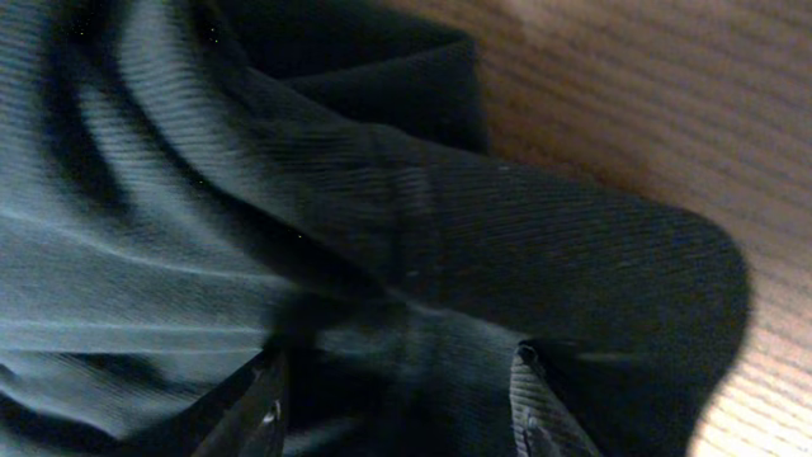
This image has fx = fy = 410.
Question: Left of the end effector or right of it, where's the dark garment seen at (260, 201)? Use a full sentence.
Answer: To bring the tool in line with the dark garment seen at (260, 201), nudge it left.

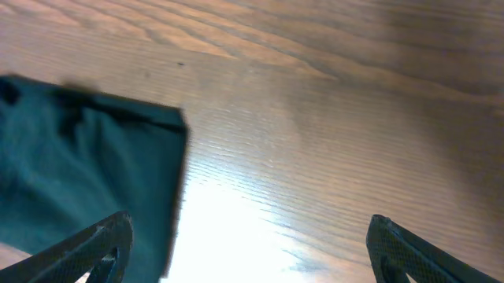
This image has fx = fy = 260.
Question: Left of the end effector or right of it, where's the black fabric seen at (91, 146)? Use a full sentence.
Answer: To bring the tool in line with the black fabric seen at (91, 146), nudge it left.

